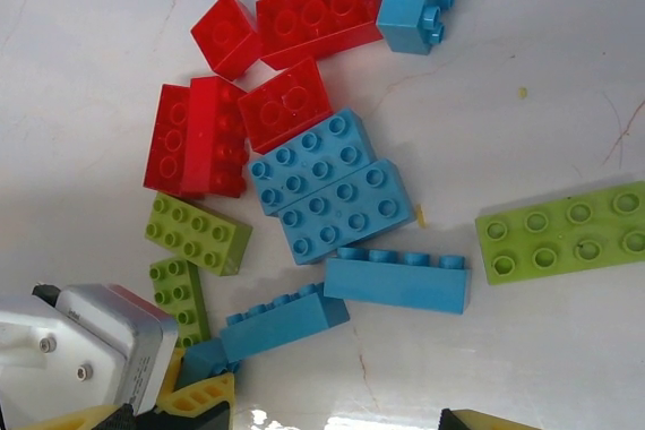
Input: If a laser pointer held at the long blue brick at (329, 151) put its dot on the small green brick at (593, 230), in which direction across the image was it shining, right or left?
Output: right
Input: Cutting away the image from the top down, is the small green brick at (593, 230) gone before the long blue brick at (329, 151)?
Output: no
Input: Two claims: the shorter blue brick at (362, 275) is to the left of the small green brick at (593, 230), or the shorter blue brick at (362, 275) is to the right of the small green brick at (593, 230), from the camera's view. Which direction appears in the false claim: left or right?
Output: right
